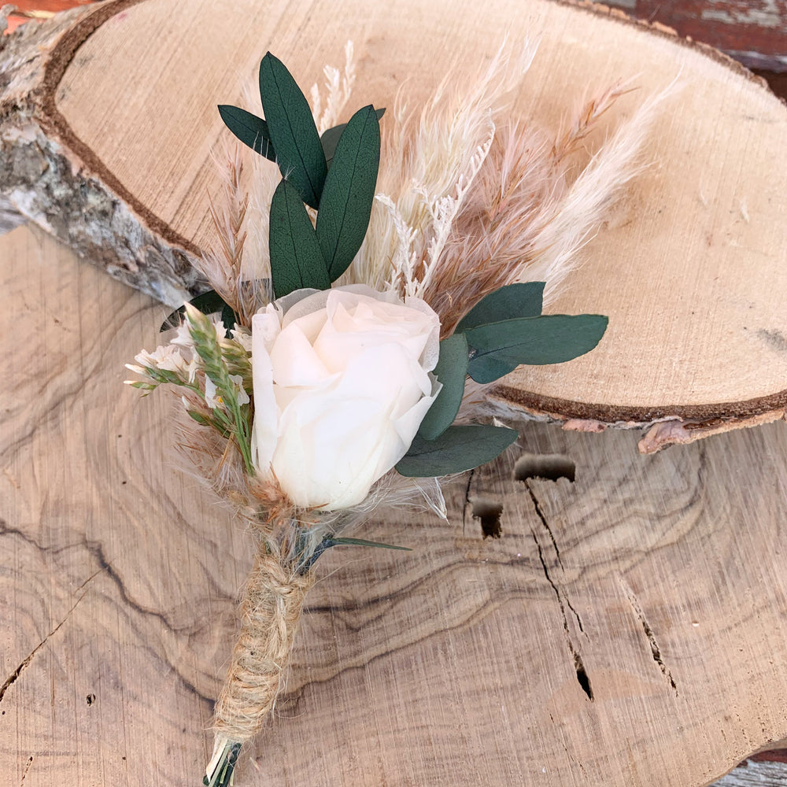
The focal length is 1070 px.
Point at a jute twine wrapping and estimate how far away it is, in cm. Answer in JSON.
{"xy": [261, 647], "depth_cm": 21.9}
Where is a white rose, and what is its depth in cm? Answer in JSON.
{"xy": [340, 389], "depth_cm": 18.3}
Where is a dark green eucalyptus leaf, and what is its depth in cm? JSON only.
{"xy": [349, 191], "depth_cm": 20.0}
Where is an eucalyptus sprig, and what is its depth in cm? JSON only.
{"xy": [311, 179], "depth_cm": 20.7}
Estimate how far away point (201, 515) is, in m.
0.245
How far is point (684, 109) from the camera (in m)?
0.251
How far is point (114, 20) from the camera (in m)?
0.250
